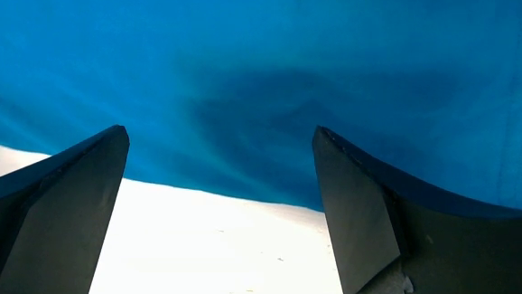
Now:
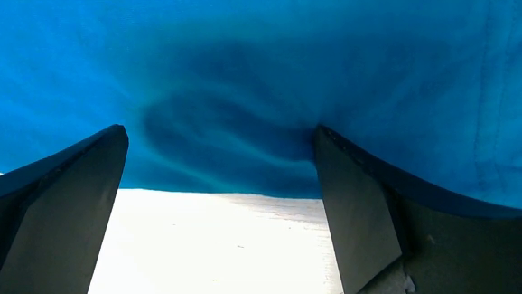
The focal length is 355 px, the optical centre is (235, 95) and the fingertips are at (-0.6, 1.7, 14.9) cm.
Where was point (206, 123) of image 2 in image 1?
[260, 133]
